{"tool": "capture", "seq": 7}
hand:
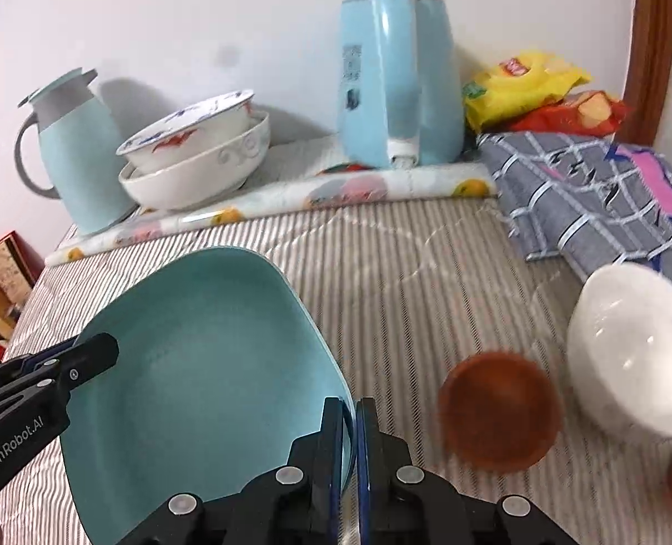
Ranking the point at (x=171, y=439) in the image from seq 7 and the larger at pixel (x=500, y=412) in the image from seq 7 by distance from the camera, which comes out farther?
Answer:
larger at pixel (x=500, y=412) in the image from seq 7
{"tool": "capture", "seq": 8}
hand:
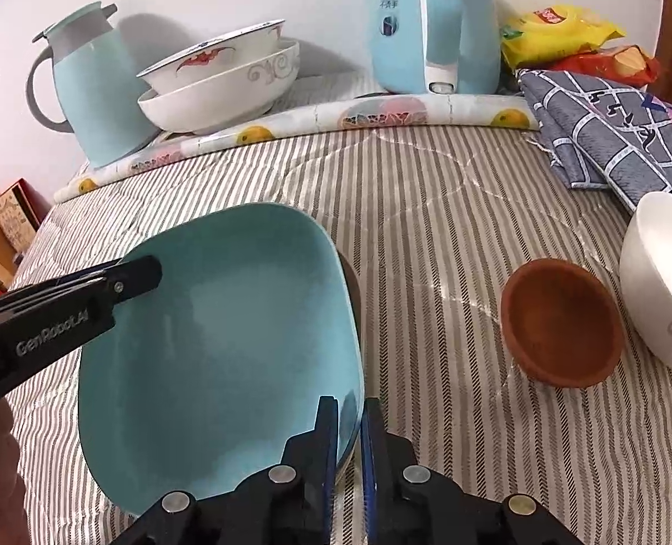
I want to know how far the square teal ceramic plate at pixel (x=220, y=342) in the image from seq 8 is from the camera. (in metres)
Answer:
0.16
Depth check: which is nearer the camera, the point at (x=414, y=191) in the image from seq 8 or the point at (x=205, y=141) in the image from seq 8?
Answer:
point at (x=414, y=191) in the image from seq 8
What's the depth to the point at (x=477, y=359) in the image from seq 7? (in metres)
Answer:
0.18
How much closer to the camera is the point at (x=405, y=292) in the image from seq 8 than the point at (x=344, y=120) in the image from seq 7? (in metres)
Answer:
0.16
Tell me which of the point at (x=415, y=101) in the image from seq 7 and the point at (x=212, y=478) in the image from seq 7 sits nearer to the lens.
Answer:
point at (x=212, y=478) in the image from seq 7
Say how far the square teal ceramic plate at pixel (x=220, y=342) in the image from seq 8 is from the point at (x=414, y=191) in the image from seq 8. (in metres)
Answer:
0.17
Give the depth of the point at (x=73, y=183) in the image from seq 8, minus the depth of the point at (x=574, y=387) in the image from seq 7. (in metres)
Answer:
0.20
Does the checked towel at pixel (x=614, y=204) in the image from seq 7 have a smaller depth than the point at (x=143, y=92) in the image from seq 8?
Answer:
yes
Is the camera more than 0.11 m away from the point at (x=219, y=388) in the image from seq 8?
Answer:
yes
